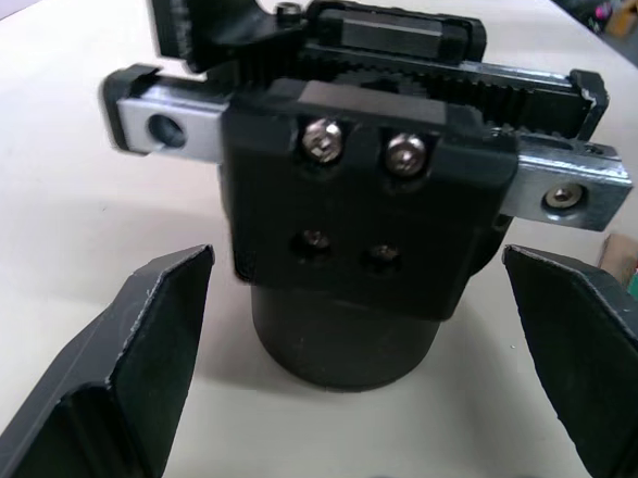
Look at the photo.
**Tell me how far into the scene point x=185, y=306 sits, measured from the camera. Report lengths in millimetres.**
82 millimetres

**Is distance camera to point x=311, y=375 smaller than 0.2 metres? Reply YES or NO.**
YES

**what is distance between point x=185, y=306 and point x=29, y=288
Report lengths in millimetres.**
59 millimetres

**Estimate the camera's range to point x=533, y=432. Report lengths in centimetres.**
9.2 centimetres

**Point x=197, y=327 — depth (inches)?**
3.5 inches

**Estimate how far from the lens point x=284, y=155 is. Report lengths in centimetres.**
6.0 centimetres

